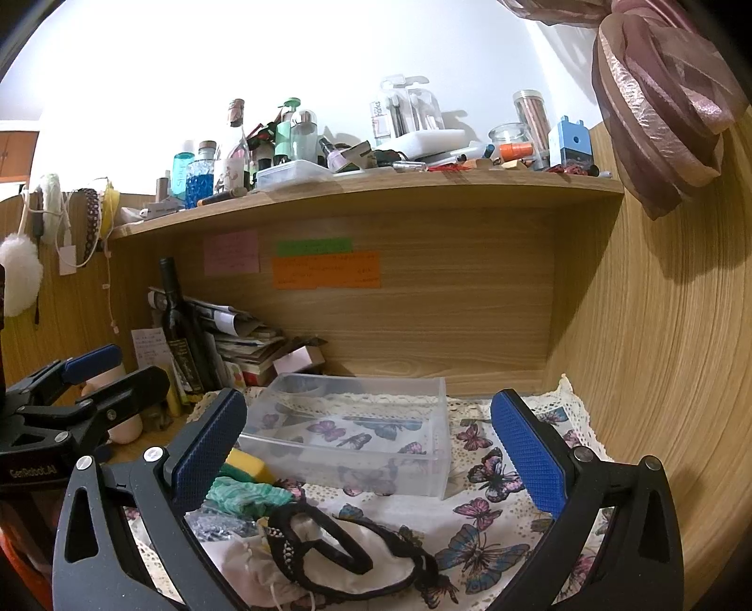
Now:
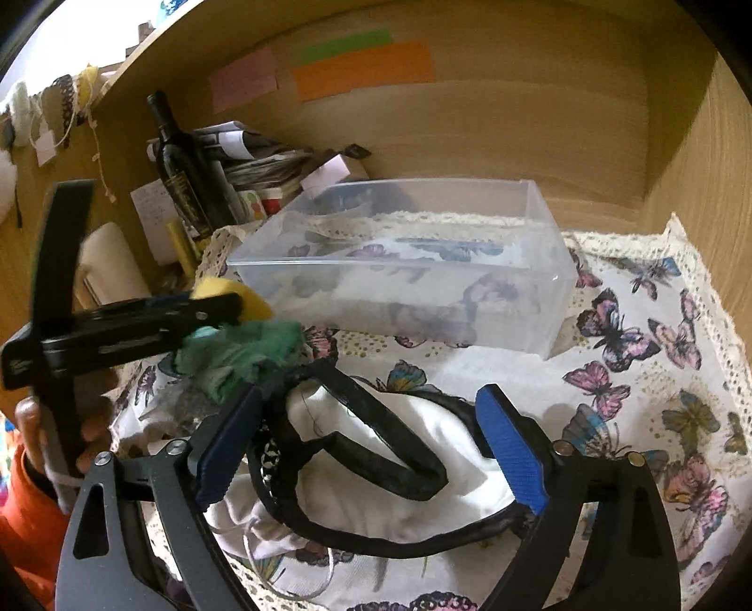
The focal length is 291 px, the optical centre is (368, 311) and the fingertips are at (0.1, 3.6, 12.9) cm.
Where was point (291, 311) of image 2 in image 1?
[270, 466]
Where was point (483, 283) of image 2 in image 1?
[403, 452]
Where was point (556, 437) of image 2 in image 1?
[445, 544]
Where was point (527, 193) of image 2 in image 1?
[439, 387]
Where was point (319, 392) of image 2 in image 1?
[309, 520]
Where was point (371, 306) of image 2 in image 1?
[325, 468]
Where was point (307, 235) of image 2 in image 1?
[277, 406]
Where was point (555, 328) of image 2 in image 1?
[445, 483]
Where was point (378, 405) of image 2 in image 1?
[338, 527]
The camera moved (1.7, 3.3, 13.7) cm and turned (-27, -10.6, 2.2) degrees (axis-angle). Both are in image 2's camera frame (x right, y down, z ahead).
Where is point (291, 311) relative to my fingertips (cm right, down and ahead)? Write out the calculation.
In image 1: (270, 466)
Lens distortion: too large to triangulate
Depth by eye: about 24.8 cm
Right of the camera = (x - centre x) * depth / focal length = (291 - 368) * 24.8 / 291 = -6.6 cm
Down from the camera = (y - centre y) * depth / focal length = (311 - 311) * 24.8 / 291 = 0.0 cm
From the fingertips = (right, down, depth) - fingertips = (-6.6, 0.0, 24.8) - (0.1, 3.6, 12.9) = (-6.7, -3.6, 11.9) cm
Would the fingertips close on that exact spot? no
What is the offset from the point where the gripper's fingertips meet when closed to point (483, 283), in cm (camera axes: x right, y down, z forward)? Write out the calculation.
In image 1: (403, 452)
Lens distortion: too large to triangulate
Depth by eye: about 16.0 cm
Right of the camera: about 6.8 cm
Down from the camera: about -1.7 cm
From the fingertips = (right, down, depth) - fingertips = (6.8, -1.7, 16.0) - (0.1, 3.6, 12.9) = (6.7, -5.3, 3.1) cm
Would the fingertips close on that exact spot? no
